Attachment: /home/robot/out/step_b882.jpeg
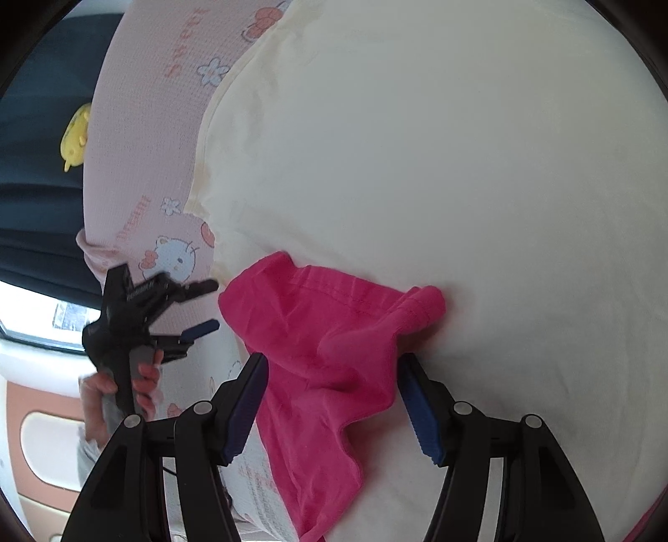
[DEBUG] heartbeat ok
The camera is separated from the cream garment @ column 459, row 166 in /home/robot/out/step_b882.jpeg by 101 millimeters.
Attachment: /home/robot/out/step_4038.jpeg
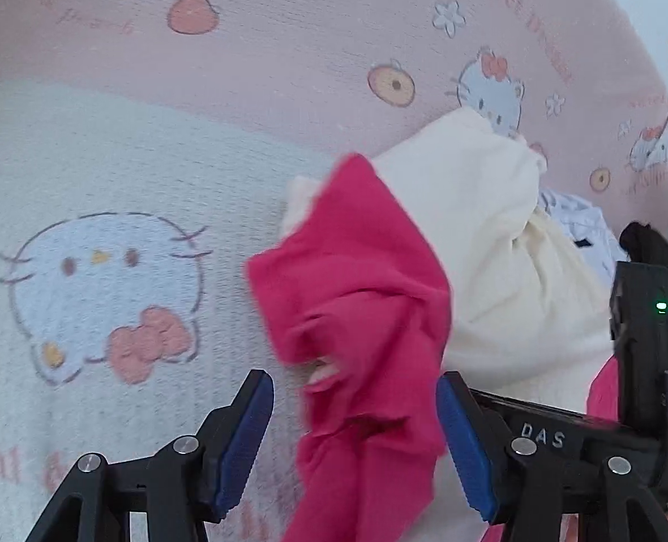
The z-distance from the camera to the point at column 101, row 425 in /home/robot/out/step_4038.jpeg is 126 millimeters.
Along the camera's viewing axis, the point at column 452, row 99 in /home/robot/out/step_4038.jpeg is 409 millimeters out.
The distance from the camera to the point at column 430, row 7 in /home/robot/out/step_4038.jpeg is 342 millimeters.
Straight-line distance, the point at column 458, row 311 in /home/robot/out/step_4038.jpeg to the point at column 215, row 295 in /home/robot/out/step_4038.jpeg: 165 millimeters.
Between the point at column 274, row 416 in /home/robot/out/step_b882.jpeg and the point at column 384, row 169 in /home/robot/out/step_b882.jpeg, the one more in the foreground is the point at column 384, row 169 in /home/robot/out/step_b882.jpeg.
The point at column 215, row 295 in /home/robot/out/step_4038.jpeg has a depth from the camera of 186 millimeters.
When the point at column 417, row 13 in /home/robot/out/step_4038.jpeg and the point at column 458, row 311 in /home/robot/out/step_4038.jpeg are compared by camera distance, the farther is the point at column 417, row 13 in /home/robot/out/step_4038.jpeg.
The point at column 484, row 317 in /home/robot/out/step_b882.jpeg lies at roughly 89 millimeters from the camera.
